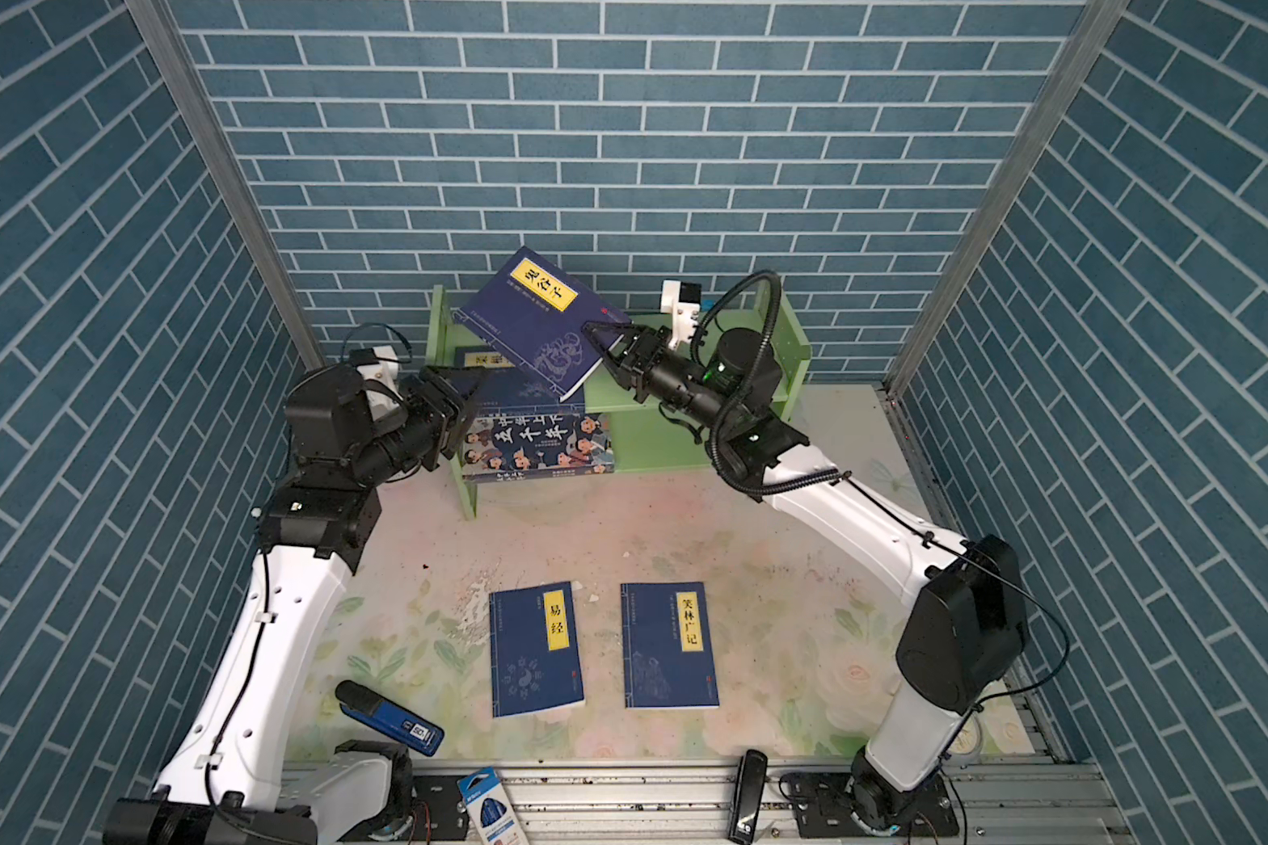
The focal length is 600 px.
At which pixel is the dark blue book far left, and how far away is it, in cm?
(505, 606), 92.8 cm
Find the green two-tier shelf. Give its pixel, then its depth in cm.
(469, 498), 97.9 cm
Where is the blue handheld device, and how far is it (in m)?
(370, 707), 0.793 m
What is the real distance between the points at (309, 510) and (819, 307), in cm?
98.0
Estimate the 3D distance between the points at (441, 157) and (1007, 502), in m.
1.048
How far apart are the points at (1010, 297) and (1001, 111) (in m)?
0.274
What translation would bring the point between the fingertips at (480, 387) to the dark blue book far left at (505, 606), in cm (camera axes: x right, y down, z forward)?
-0.3, 32.2, 22.8
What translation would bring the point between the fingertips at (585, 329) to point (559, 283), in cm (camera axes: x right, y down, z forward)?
-3.2, -6.1, 2.6
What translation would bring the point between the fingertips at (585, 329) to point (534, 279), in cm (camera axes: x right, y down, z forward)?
-6.5, -6.9, 3.7
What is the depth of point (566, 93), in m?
0.852
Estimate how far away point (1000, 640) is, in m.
0.491
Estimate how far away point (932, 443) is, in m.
1.168
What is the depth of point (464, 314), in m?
0.745
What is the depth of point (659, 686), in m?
0.843
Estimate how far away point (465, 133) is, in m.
0.894
